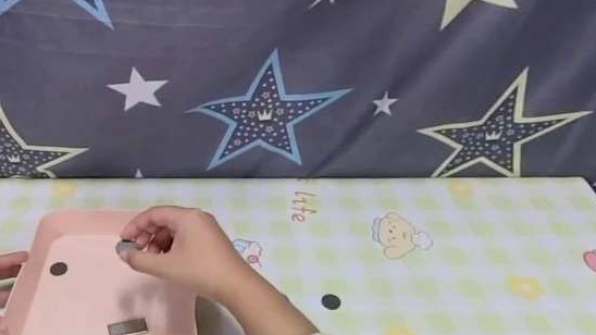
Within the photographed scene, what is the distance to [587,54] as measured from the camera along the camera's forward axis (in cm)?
66.3

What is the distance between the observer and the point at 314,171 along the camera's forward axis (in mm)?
737

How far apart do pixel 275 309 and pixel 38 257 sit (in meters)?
0.285

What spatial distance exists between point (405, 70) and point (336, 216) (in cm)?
20.7

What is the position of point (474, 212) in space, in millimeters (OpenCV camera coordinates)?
(210, 61, 714)

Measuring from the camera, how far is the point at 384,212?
0.698 m

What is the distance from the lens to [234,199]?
2.222 ft

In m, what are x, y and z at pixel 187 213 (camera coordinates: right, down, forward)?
(-0.095, 0.044, 0.450)

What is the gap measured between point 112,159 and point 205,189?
0.129m

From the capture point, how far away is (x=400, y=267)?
0.623 meters

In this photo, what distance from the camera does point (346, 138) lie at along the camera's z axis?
0.696 meters

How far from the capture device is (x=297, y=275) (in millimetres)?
589

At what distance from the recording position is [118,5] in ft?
1.563

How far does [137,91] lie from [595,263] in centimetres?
54.1

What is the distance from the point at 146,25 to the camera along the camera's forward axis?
0.490 metres

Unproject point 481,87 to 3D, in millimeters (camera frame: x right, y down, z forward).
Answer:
(203, -102, 665)

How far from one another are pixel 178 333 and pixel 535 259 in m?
0.406
